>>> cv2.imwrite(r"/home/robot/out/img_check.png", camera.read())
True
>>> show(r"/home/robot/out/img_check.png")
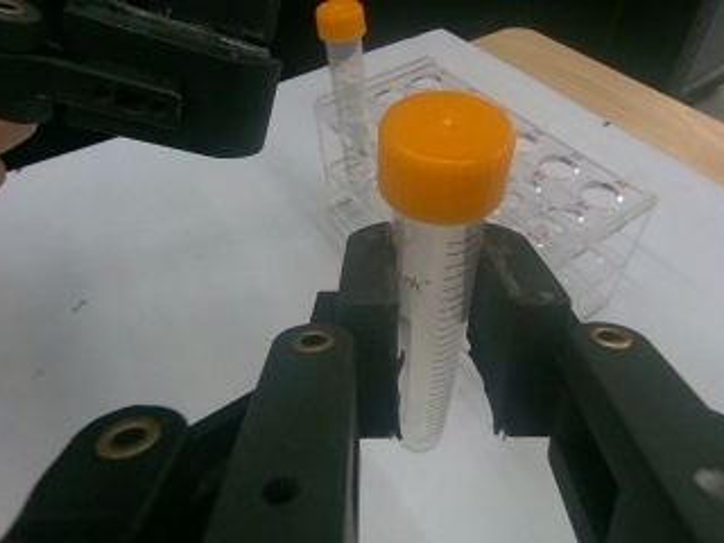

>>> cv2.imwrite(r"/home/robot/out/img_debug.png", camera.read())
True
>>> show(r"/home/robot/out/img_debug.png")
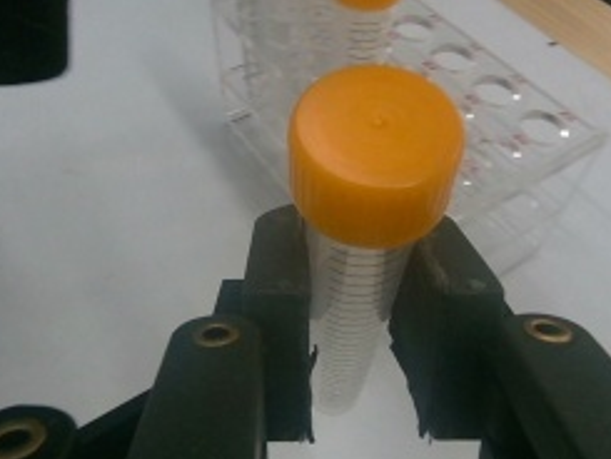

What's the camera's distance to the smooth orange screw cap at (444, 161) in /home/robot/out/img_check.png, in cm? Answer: 6.2 cm from the camera.
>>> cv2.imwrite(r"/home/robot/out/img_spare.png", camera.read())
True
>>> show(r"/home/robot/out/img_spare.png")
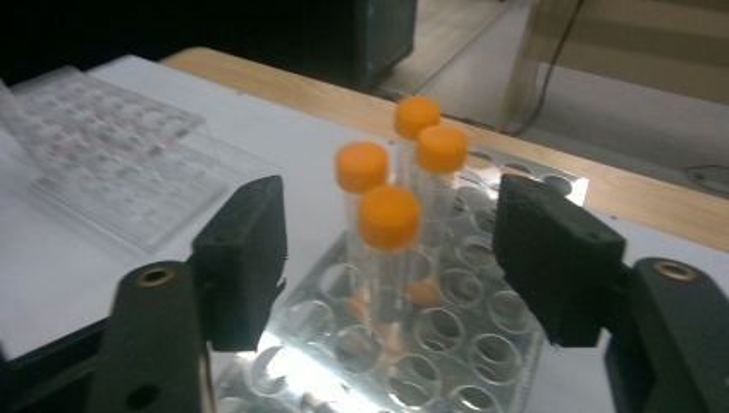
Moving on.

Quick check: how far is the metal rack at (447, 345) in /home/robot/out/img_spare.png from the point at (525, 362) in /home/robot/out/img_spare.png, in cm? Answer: Roughly 3.0 cm.
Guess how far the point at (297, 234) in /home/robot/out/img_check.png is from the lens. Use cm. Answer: Somewhere near 29.9 cm.
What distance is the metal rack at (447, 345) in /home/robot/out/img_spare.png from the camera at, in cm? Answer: The depth is 14.7 cm.
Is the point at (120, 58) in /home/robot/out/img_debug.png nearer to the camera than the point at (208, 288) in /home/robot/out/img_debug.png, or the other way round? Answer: The point at (208, 288) in /home/robot/out/img_debug.png is nearer the lens.
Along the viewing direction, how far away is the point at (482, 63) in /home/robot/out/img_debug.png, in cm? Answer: 21.7 cm or so.
